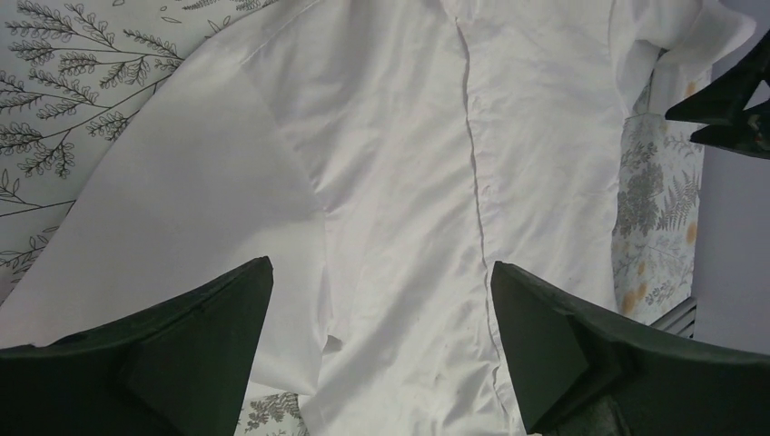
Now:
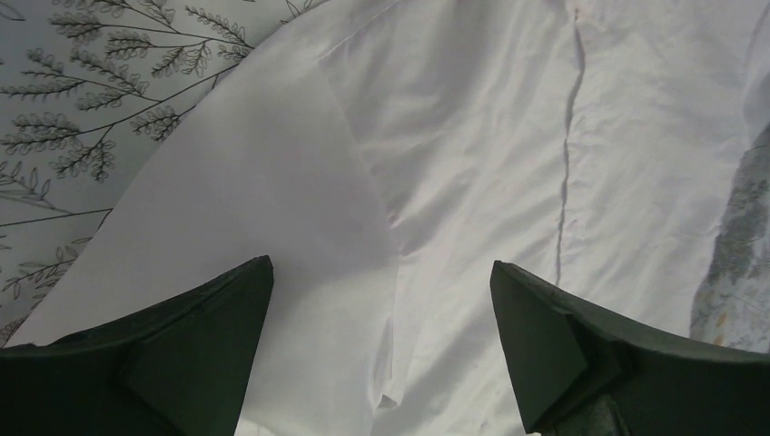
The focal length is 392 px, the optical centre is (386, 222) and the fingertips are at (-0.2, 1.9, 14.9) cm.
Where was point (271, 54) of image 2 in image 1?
[200, 63]
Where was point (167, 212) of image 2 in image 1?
[124, 200]
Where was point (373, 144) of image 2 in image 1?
[293, 127]
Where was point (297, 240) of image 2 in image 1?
[240, 214]
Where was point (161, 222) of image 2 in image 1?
[120, 209]
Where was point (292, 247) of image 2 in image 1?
[236, 218]
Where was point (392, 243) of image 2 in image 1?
[318, 204]
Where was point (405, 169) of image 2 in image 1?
[320, 143]
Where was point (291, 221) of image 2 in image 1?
[233, 199]
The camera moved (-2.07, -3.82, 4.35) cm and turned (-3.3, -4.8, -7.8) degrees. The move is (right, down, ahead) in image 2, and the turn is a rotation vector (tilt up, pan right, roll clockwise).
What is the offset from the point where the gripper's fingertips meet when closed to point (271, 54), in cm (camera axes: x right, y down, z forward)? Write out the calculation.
Match in image 1: (200, 63)
Lens distortion: small
Without the rotation = (200, 63) rotated by (3.3, 4.8, 7.8) degrees = (259, 20)
Disparity in y = 20 - 54 = -34 px
Pixels from centre = 20 - 222 = -202 px
Depth = (focal length * move down - pixels from centre * move ahead) / disparity = (392 * (-3.82) - (-202) * 4.35) / (-34) = (-1497.44 - (-878.7)) / (-34) = -618.74 / (-34) = 18.2 cm
Right of the camera = (x - centre x) * depth / focal length = (271 - 386) * 18.2 / 392 = -5.3 cm
Down from the camera = (y - centre y) * depth / focal length = (54 - 222) * 18.2 / 392 = -7.8 cm
From the fingertips = (right, down, depth) - fingertips = (-5.3, -7.8, 18.2) - (-0.2, 1.9, 14.9) = (-5.1, -9.7, 3.3) cm
Is that point where the fingertips would close? no
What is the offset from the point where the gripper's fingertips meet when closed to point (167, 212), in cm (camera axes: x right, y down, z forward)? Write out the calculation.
Match in image 1: (124, 200)
Lens distortion: small
Without the rotation = (124, 200) rotated by (3.3, 4.8, 7.8) degrees = (174, 147)
Disparity in y = 147 - 212 = -65 px
Pixels from centre = 147 - 222 = -75 px
Depth = (focal length * move down - pixels from centre * move ahead) / disparity = (392 * (-3.82) - (-75) * 4.35) / (-65) = (-1497.44 - (-326.25)) / (-65) = -1171.19 / (-65) = 18.0 cm
Right of the camera = (x - centre x) * depth / focal length = (167 - 386) * 18.0 / 392 = -10.1 cm
Down from the camera = (y - centre y) * depth / focal length = (212 - 222) * 18.0 / 392 = -0.5 cm
From the fingertips = (right, down, depth) - fingertips = (-10.1, -0.5, 18.0) - (-0.2, 1.9, 14.9) = (-9.9, -2.4, 3.1) cm
Is that point where the fingertips would close? no
